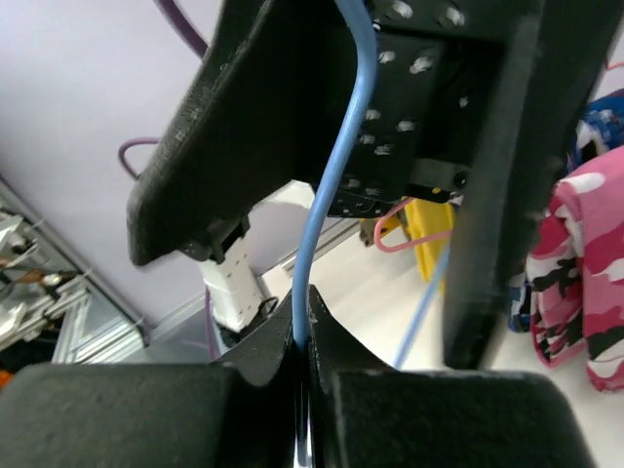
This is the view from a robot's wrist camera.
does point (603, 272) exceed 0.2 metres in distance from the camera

yes

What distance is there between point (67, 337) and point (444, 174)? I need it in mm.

1270

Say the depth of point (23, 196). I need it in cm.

73.7

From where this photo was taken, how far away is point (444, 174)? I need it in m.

0.123

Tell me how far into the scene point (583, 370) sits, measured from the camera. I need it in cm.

47.8

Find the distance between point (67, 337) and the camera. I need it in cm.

109.8

